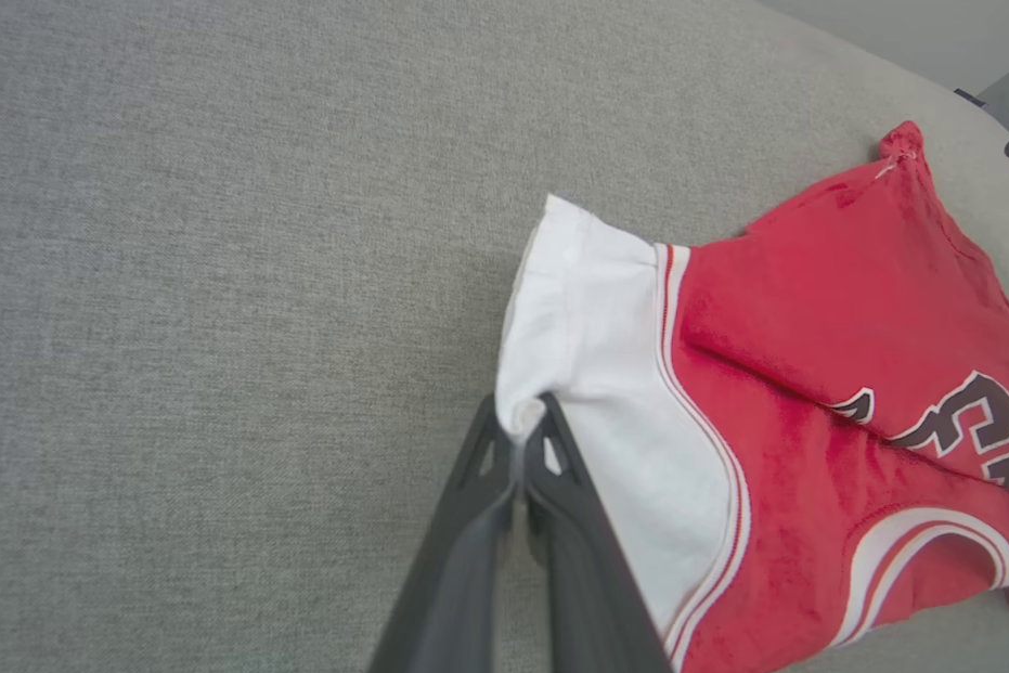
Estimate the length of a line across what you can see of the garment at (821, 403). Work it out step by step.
Real span ~ 19.8 cm
Opposite edges: (776, 209), (874, 625)
Span in the image = sqrt((874 - 776)**2 + (625 - 209)**2) = 427 px
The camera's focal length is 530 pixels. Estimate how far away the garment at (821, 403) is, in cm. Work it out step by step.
Distance = focal length * real span / span in the image = 530 * 19.8 / 427 = 24.6 cm
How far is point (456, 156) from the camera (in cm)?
21.9
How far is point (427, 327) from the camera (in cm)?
19.3
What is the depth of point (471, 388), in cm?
19.3
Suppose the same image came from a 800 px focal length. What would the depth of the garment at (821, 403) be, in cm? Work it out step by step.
Distance = focal length * real span / span in the image = 800 * 19.8 / 427 = 37.1 cm
